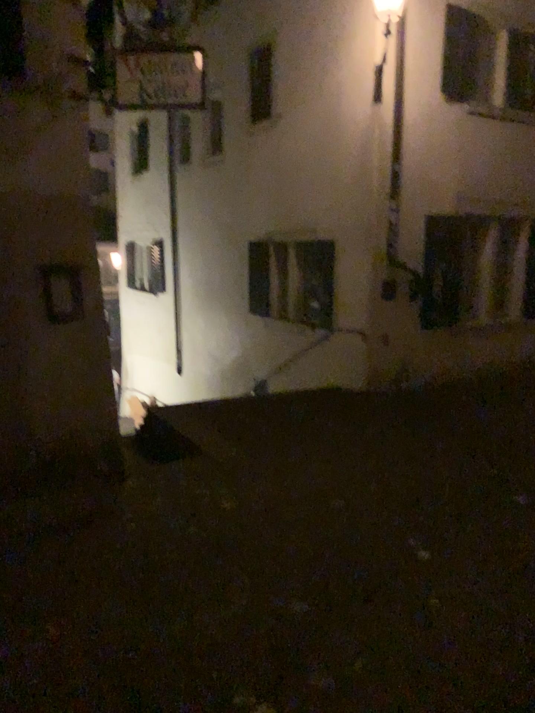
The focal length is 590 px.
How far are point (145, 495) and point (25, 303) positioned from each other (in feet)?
5.70

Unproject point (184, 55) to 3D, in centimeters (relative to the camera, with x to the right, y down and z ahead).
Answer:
(-62, -221, 445)

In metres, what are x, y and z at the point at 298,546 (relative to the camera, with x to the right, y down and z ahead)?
(0.21, 1.32, 3.94)

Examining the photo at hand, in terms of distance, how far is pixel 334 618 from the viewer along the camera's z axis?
310cm

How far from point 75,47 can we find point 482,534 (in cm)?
465

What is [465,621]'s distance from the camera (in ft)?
10.2

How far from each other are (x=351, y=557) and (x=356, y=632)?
0.86 metres

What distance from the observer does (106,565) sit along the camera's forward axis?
11.3ft

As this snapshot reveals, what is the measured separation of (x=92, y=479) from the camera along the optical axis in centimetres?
494

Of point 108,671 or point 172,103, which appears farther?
point 172,103

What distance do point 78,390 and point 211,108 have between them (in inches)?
96.3

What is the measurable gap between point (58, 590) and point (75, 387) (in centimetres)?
185

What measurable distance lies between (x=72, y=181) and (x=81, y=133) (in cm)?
37

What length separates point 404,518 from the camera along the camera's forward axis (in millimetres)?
4527

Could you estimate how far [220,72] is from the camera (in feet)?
15.4

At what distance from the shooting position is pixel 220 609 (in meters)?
3.09

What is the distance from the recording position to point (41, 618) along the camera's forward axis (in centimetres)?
281

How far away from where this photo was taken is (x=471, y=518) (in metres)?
4.59

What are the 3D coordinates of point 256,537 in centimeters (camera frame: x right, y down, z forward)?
(-7, 129, 403)
